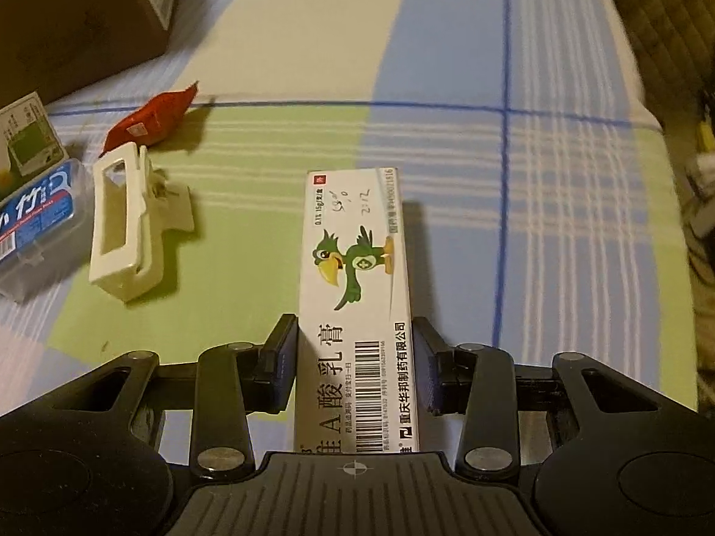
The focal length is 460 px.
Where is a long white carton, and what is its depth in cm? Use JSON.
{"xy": [356, 397], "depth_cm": 12.0}
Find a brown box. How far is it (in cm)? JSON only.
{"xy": [72, 3], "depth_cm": 26.0}
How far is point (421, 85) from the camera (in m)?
0.255
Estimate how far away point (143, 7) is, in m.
0.285
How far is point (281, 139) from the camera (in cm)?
25.2
